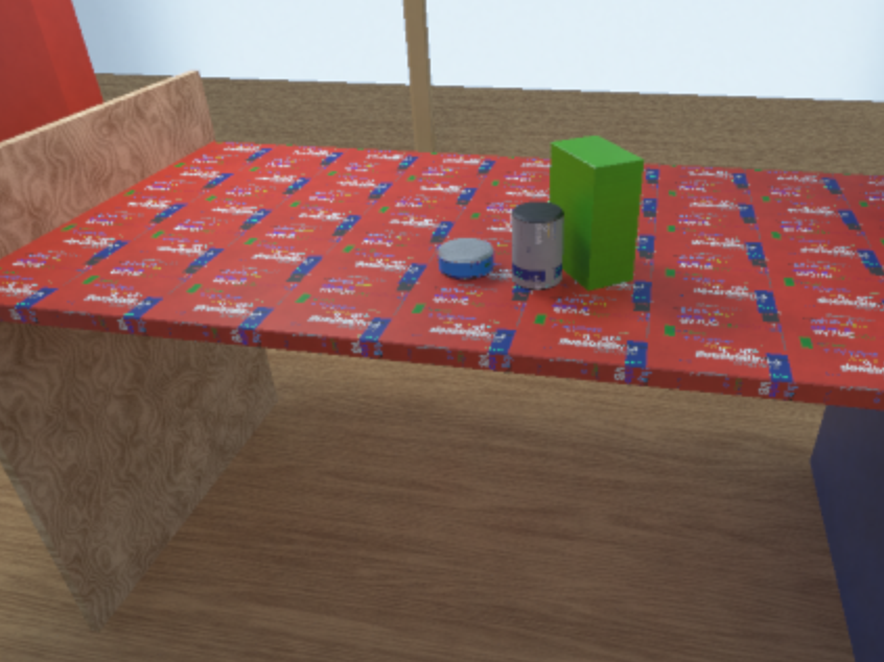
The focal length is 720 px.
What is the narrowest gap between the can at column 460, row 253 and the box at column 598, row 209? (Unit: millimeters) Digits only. 90
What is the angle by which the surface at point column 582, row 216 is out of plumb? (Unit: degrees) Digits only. 0
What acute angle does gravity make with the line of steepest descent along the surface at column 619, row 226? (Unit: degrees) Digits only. 0
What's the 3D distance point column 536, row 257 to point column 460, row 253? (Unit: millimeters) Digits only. 125
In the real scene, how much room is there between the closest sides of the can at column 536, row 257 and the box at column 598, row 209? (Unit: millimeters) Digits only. 13
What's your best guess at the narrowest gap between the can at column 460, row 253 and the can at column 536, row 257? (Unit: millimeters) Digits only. 34
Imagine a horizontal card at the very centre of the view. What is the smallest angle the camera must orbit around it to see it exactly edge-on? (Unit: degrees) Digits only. 31
